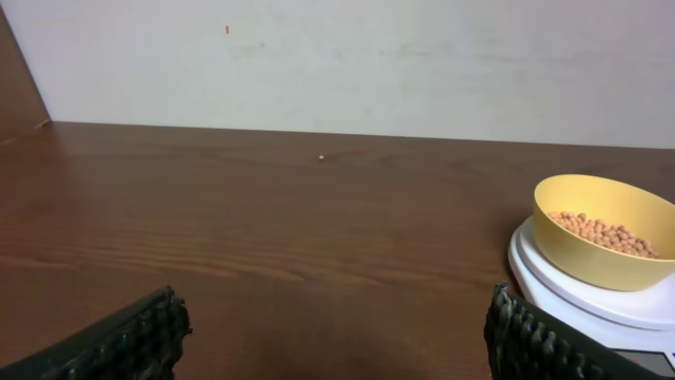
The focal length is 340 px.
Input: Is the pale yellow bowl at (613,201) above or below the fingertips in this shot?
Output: above
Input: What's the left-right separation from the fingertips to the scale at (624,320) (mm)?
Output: 214 mm right
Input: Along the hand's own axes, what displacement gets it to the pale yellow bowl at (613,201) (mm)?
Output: 257 mm right / 77 mm down / 213 mm forward
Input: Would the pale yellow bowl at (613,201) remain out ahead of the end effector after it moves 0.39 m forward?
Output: no
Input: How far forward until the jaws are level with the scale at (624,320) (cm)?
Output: 11.6 cm
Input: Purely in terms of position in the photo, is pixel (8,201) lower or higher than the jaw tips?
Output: higher
